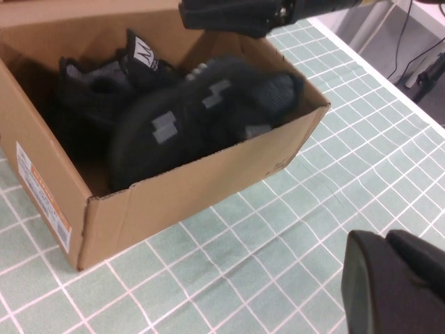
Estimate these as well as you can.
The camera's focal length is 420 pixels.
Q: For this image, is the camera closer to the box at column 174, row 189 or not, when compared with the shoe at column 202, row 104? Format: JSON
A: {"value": true}
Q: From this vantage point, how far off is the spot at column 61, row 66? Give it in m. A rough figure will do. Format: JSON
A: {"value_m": 0.45}
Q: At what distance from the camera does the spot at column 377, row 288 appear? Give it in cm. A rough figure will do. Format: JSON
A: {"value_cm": 8}
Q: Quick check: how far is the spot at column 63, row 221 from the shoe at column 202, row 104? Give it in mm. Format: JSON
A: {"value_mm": 182}
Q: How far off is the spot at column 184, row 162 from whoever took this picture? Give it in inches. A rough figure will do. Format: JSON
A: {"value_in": 18}
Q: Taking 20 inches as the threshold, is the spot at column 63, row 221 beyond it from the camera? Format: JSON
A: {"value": false}
